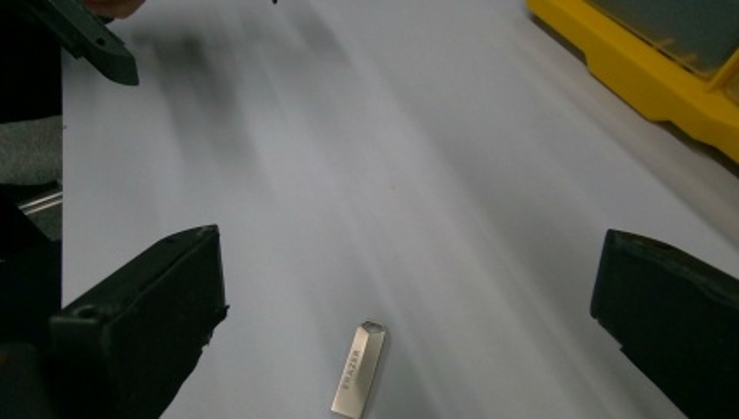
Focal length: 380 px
1. What is the depth value of point x=600, y=49?
Options: 0.072 metres | 0.152 metres | 0.104 metres | 0.221 metres
0.221 metres
2. how far away is point x=241, y=280 from the camera in this shot
Options: 0.180 metres | 0.110 metres | 0.297 metres | 0.488 metres
0.180 metres
3. Report the depth value at point x=434, y=278.
Options: 0.106 metres | 0.282 metres | 0.065 metres | 0.173 metres
0.173 metres
4. How far away does point x=358, y=397 sit from the point where this was shot?
Options: 0.149 metres | 0.101 metres
0.149 metres
5. Which object, point x=347, y=252 or point x=649, y=358, has more distance to the camera?
Options: point x=649, y=358 | point x=347, y=252
point x=347, y=252
6. What's the distance from my viewpoint to point x=447, y=288?
Options: 0.319 metres | 0.170 metres
0.170 metres
